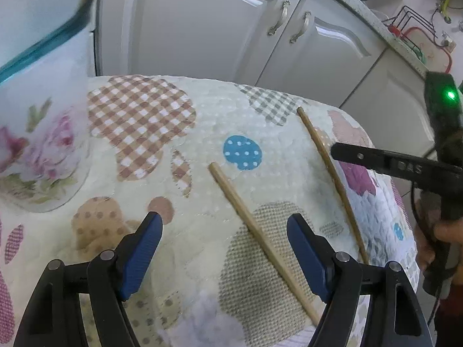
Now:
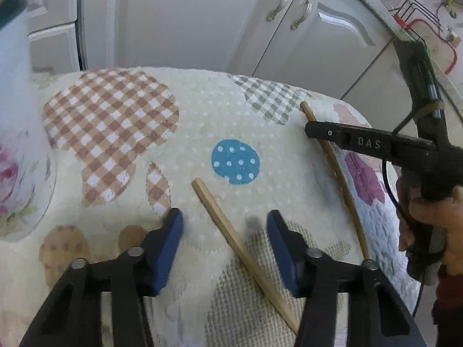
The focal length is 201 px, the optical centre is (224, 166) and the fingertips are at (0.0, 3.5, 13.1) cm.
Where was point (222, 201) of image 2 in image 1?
[232, 182]
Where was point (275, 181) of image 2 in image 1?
[275, 169]
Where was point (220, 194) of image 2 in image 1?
[230, 177]
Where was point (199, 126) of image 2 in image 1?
[213, 124]
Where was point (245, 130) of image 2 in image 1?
[250, 129]
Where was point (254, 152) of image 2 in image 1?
[258, 146]
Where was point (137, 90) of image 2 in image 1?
[160, 94]
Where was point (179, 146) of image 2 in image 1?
[197, 138]
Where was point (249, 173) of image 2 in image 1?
[253, 161]
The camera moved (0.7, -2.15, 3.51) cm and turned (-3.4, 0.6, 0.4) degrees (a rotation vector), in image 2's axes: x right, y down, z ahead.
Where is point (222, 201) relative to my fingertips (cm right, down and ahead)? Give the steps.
Match in image 1: (232, 182)
Lens distortion: small
Corrected for the turn = (232, 182) rotated by (3.4, -0.6, -0.4) degrees = (230, 170)
Disparity in y = 170 - 201 = -31 px
Pixels from centre = 170 - 166 = 4 px
Depth = (focal length * move down - pixels from centre * move ahead) / disparity = (201 * (-2.15) - 4 * 3.51) / (-31) = (-432.15 - 14.04) / (-31) = -446.19 / (-31) = 14.4 cm
Right of the camera = (x - centre x) * depth / focal length = (222 - 224) * 14.4 / 201 = -0.1 cm
Down from the camera = (y - centre y) * depth / focal length = (201 - 166) * 14.4 / 201 = 2.5 cm
From the fingertips = (right, down, depth) - fingertips = (-0.1, 2.5, 14.4) - (0.0, 3.5, 13.1) = (-0.1, -1.0, 1.3) cm
Between the fingers? no
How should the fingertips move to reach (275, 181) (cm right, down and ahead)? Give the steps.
Match in image 1: (275, 169)
Lens distortion: small
Corrected for the turn = (275, 169) rotated by (3.4, -0.6, -0.4) degrees = (273, 157)
Disparity in y = 157 - 181 = -24 px
Pixels from centre = 157 - 166 = -9 px
Depth = (focal length * move down - pixels from centre * move ahead) / disparity = (201 * (-2.15) - (-9) * 3.51) / (-24) = (-432.15 - (-31.59)) / (-24) = -400.56 / (-24) = 16.7 cm
Right of the camera ≈ 4.4 cm
Down from the camera ≈ 1.3 cm
From the fingertips = (right, down, depth) - fingertips = (4.4, 1.3, 16.7) - (0.0, 3.5, 13.1) = (4.4, -2.2, 3.6) cm
Between the fingers? no
